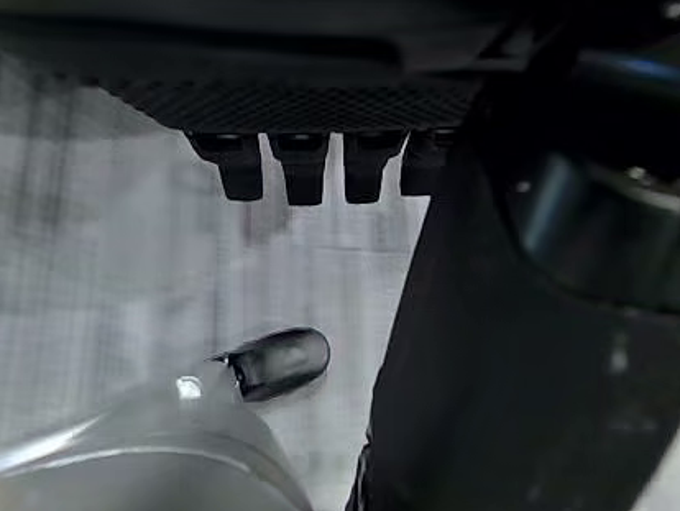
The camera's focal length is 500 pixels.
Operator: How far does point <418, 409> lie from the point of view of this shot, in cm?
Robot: 6.4 cm.
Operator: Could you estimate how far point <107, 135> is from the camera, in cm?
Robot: 67.9 cm.
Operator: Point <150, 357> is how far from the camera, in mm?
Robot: 610 mm.
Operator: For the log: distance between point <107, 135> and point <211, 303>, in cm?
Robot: 27.4 cm.
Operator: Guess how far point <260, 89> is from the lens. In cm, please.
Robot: 7.0 cm.
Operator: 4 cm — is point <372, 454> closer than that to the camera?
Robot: No.
